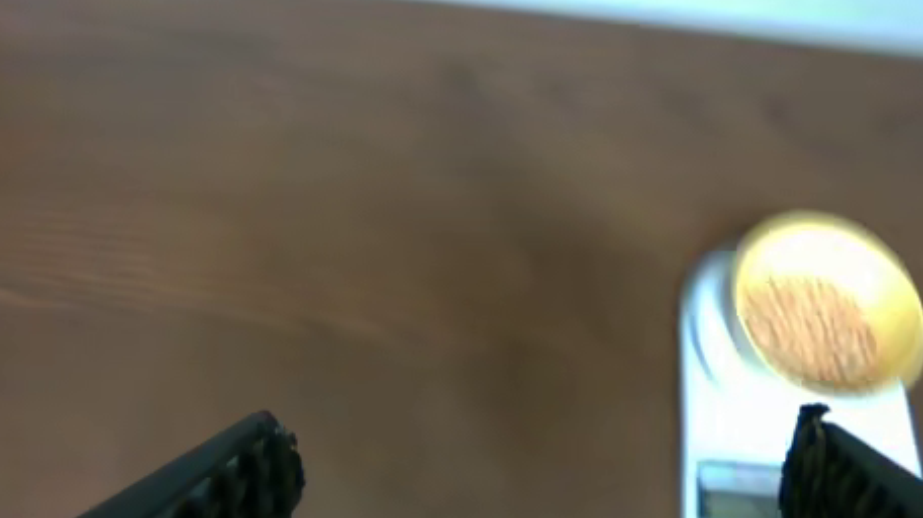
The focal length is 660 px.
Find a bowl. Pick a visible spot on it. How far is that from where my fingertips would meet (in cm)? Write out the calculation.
Where the fingertips would meet: at (540, 460), depth ~ 9.5 cm
Bowl: at (907, 332), depth ~ 40.3 cm
Forward = object depth - fingertip depth = 40.3 - 9.5 = 30.8 cm
Right of the fingertips ~ 22.3 cm
Down from the fingertips ~ 3.1 cm
Straight-line distance = sqrt(forward**2 + right**2 + down**2) = sqrt(30.8**2 + 22.3**2 + 3.1**2) = 38.2 cm
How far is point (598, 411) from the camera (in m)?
0.44
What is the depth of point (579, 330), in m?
0.47
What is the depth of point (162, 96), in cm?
54.2
